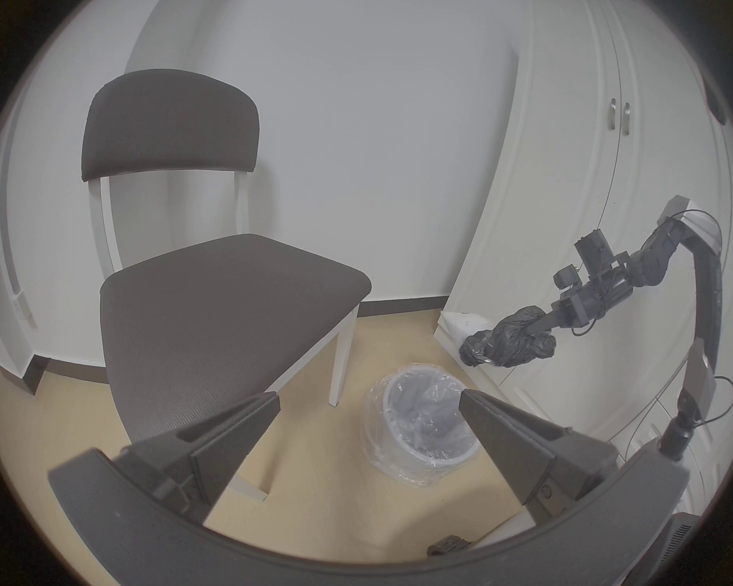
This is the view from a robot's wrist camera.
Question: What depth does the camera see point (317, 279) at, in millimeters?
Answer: 320 mm

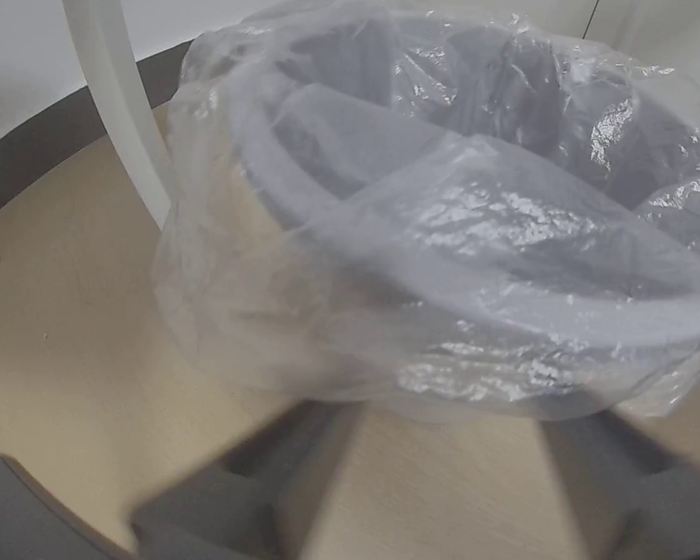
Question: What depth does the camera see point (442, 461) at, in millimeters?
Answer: 245 mm

